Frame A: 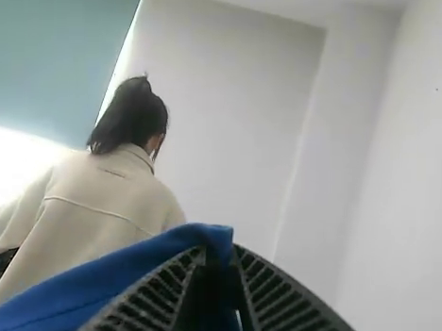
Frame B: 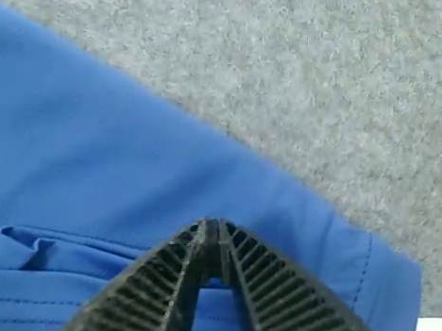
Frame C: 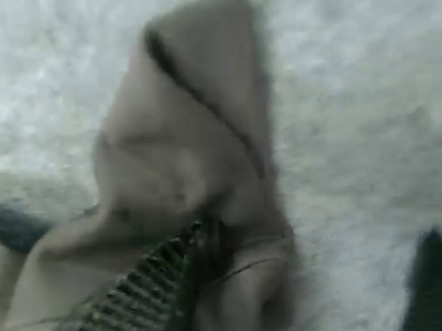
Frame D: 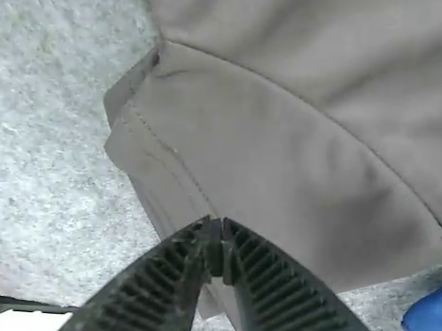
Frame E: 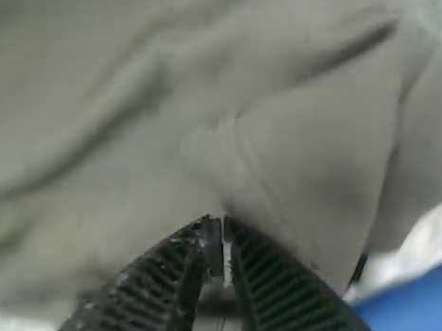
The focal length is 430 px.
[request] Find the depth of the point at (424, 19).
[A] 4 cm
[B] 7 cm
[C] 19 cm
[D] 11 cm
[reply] D
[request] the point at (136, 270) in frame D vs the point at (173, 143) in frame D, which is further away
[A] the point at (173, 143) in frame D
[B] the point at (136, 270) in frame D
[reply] A
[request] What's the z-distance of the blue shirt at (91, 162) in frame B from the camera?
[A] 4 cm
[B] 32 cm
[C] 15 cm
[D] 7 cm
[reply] C
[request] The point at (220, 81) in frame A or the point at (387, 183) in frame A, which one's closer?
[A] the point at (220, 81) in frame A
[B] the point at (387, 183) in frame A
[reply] B
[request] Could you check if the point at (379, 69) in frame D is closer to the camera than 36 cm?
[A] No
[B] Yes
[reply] B
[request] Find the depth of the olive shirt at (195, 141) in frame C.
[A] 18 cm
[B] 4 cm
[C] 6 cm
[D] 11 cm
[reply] D
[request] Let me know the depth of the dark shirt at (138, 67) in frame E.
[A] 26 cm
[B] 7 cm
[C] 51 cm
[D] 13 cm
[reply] D
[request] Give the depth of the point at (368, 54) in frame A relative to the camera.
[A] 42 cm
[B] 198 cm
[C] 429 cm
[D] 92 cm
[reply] B
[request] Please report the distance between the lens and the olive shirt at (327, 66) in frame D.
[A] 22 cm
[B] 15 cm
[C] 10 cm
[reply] B
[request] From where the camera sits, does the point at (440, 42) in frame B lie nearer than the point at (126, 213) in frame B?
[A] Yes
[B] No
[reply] B
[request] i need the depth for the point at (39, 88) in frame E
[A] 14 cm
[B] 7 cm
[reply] A
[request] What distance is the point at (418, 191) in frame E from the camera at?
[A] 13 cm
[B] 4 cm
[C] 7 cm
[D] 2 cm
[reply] A
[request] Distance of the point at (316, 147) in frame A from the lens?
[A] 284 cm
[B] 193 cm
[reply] B
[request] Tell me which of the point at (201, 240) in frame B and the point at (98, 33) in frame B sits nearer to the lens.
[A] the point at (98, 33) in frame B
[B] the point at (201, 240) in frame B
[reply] B
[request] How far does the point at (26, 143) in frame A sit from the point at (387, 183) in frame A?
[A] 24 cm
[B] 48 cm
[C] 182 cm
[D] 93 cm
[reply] C
